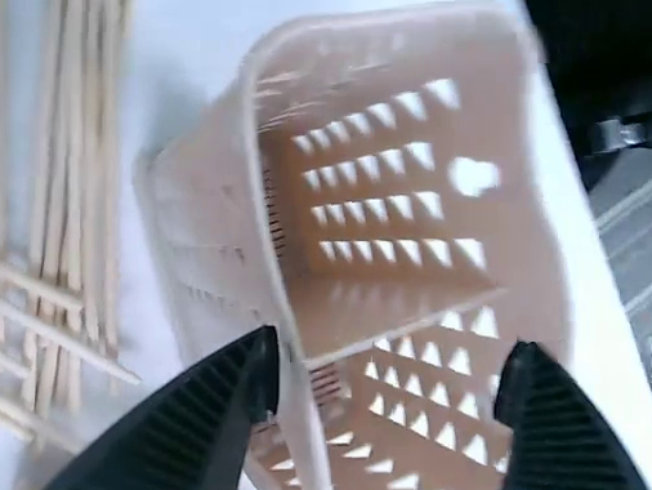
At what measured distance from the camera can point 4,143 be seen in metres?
0.226

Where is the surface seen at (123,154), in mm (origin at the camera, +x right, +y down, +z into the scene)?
(-84, -38, 243)

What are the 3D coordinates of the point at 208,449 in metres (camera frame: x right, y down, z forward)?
(-0.019, 0.032, 0.092)

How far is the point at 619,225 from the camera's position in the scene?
138.7 centimetres

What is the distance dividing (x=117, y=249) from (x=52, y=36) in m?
0.087

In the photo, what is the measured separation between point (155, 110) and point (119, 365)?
11.1 cm

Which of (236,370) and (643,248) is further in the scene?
(643,248)

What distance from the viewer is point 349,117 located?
22.5cm

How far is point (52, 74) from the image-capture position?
23.1cm

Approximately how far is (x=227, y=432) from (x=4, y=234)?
0.562 ft

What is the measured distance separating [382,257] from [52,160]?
13.8 centimetres

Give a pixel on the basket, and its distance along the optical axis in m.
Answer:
(388, 209), 0.229 m

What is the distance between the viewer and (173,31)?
0.818 ft

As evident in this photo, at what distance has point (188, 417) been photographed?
0.323ft

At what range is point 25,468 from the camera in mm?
237

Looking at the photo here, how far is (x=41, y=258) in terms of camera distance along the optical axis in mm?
233

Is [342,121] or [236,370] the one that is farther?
[342,121]
